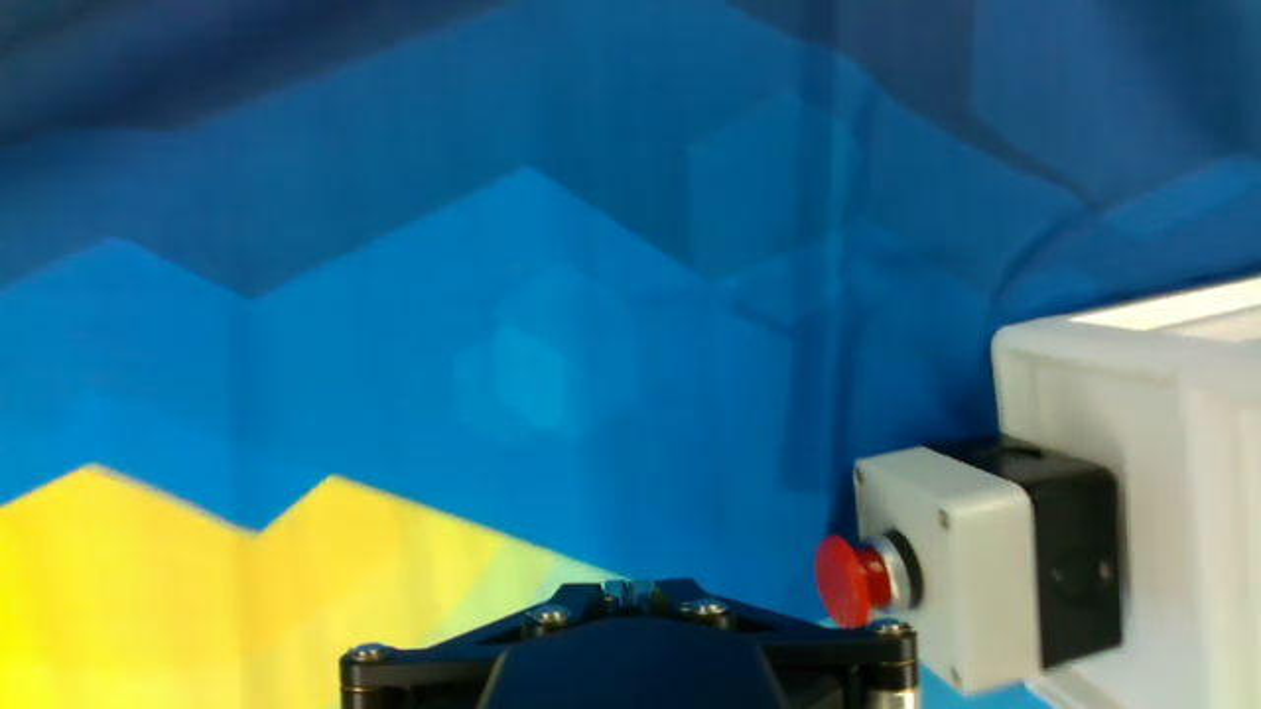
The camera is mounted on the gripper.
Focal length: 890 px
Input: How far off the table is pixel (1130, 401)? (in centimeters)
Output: 6.6 centimetres
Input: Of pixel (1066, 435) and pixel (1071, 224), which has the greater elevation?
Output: pixel (1066, 435)
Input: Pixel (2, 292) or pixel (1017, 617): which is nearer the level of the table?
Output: pixel (2, 292)
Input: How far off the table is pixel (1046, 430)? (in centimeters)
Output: 2.2 centimetres
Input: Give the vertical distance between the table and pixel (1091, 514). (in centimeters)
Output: 6.5 centimetres
